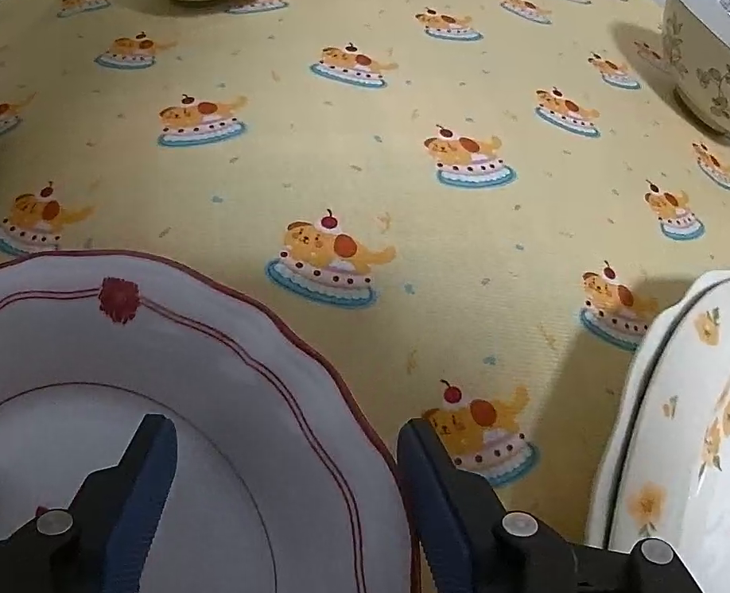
[INFO] the spot at (17, 390) depth estimate (inches): 4.6
[INFO] the spot at (416, 236) observed depth (inches): 7.0
[INFO] depth to the spot at (110, 366) (inches): 4.8
[INFO] the spot at (60, 168) distance to camera (inches): 6.8
